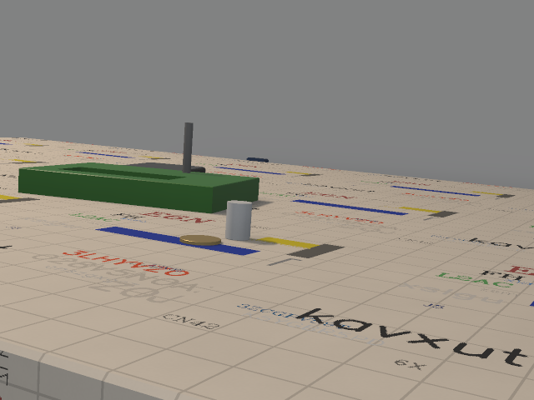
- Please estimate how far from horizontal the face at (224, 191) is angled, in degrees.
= 90
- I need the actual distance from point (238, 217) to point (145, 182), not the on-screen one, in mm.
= 143
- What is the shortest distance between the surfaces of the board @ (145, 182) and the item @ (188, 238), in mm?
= 107
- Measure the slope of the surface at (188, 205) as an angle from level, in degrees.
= 90
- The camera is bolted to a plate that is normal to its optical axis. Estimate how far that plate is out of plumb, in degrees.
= 7
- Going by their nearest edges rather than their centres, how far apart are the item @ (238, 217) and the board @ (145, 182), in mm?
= 95
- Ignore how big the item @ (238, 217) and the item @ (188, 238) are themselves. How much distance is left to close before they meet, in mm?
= 9
